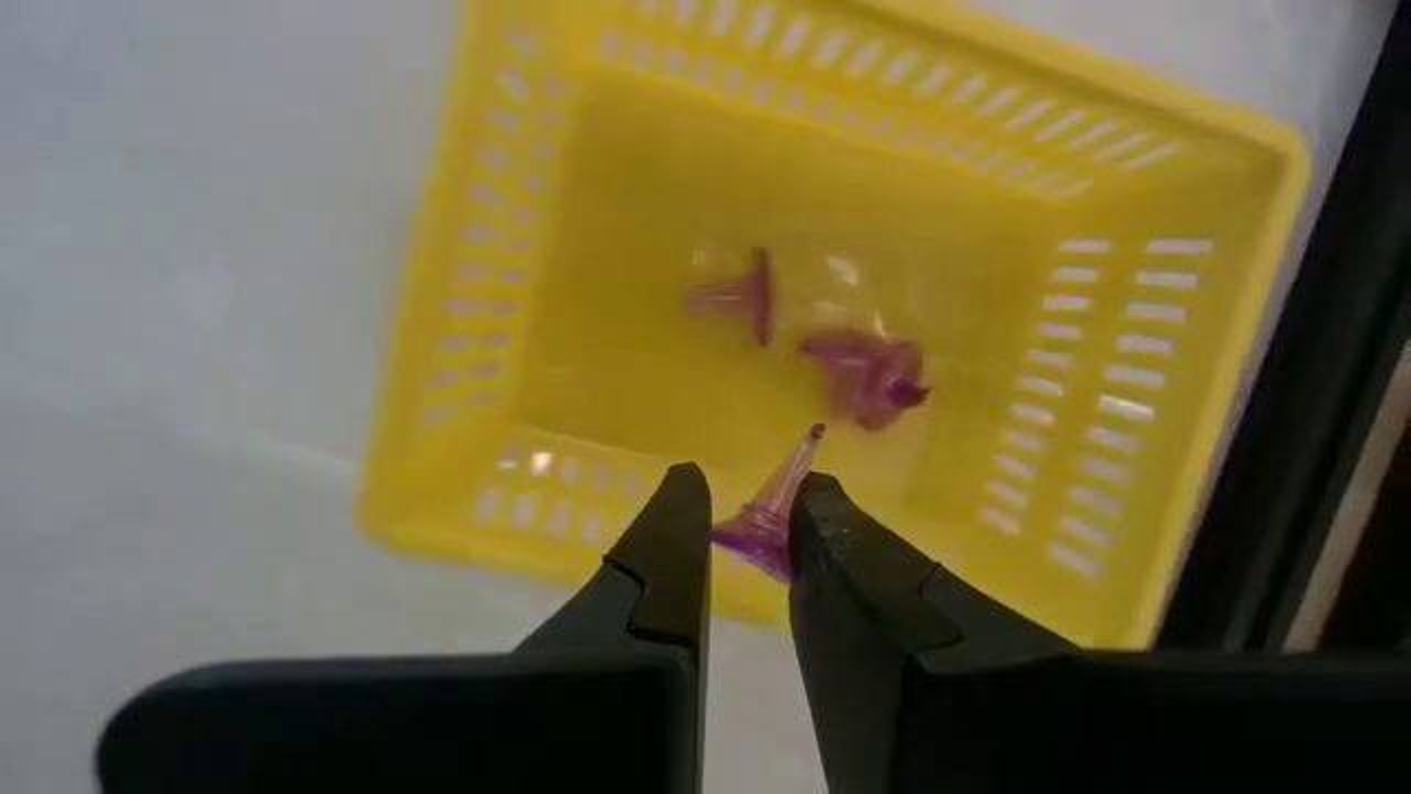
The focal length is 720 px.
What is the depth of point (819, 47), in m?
0.137
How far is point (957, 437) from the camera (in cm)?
19.1
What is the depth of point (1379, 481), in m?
0.210
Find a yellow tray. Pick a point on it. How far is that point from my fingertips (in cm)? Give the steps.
Where the fingertips would meet: pixel (772, 518), depth: about 10.9 cm
Yellow tray: pixel (470, 331), depth: about 14.3 cm
Forward = object depth - fingertip depth = 14.3 - 10.9 = 3.4 cm
Right of the fingertips: about -5.7 cm
Down from the fingertips: about -3.1 cm
Distance = sqrt(forward^2 + right^2 + down^2) = sqrt(3.4^2 + (-5.7)^2 + (-3.1)^2) = 7.3 cm
